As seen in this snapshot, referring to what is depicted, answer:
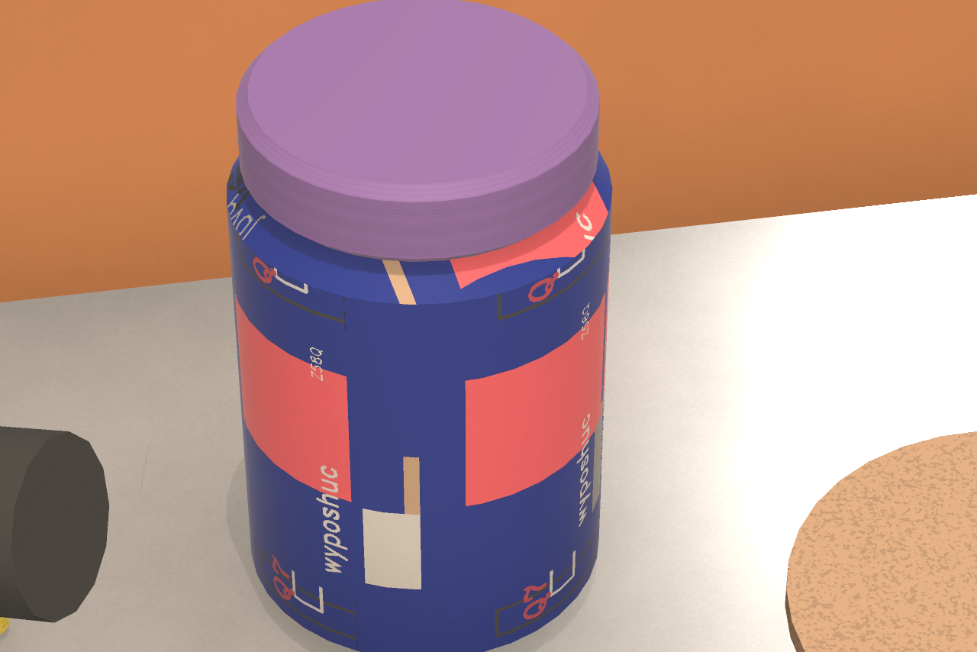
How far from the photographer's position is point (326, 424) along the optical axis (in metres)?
0.442

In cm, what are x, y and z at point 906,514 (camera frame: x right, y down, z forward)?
(7.9, 3.6, 50.3)

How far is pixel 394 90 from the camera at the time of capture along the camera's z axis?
43.3cm

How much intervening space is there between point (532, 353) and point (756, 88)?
0.148 metres

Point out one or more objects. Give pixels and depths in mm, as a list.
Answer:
- jar (420, 323): 424 mm

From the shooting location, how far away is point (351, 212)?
41.6 cm

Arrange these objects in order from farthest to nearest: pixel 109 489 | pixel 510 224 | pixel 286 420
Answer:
pixel 109 489
pixel 286 420
pixel 510 224

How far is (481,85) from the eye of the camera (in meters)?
0.435

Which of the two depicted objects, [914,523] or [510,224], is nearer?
[510,224]

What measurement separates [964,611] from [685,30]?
0.139 metres

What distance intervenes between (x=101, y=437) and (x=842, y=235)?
0.168 metres

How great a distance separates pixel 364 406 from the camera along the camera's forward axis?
436 millimetres

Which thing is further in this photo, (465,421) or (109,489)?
(109,489)

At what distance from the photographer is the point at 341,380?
0.434m

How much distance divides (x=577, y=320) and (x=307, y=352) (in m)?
0.045

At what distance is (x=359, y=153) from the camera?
41.9cm

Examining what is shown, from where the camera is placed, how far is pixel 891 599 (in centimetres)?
48.5

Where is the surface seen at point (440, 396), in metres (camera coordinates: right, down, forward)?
(-0.008, 0.011, 0.433)
